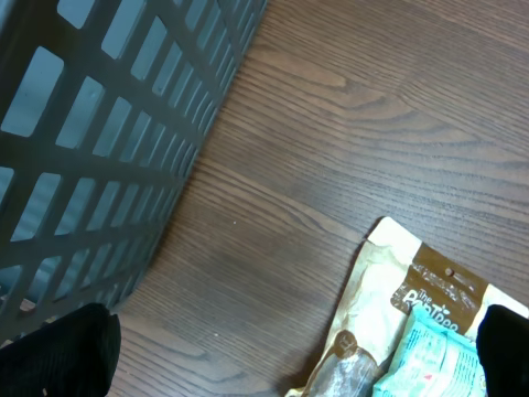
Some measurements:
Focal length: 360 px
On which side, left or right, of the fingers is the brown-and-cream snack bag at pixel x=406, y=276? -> Right.
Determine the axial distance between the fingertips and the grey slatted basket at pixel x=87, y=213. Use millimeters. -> 80 millimeters.
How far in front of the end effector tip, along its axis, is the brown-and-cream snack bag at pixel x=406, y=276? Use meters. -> 0.178 meters.
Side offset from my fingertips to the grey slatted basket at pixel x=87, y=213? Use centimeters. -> 9.5 centimeters left.
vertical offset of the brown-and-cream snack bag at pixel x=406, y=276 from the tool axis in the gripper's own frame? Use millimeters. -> 123 millimeters down.
